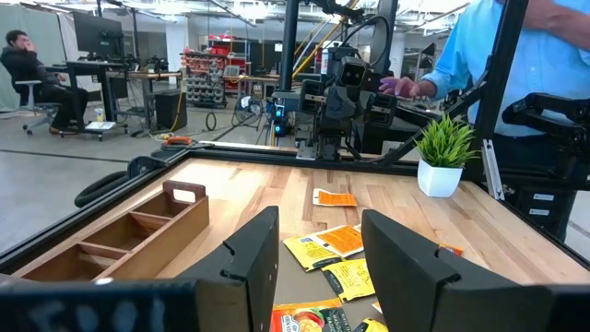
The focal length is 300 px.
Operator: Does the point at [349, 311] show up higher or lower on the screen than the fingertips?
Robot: lower
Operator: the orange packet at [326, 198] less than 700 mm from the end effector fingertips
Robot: yes
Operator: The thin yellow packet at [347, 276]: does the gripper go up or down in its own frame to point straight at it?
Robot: down
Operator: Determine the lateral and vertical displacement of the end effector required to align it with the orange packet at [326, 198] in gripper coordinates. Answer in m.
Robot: right 0.042 m; down 0.184 m
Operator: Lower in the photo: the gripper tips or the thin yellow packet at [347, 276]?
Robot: the thin yellow packet at [347, 276]
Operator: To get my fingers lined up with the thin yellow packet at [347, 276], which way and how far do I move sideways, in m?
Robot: right 0.045 m
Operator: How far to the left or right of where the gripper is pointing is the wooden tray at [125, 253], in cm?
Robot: left 18.7 cm
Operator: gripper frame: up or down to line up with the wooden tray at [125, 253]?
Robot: down
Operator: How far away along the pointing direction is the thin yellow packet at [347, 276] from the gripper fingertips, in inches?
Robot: 7.1 in
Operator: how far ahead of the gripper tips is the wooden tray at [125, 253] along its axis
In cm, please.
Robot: 15.8 cm
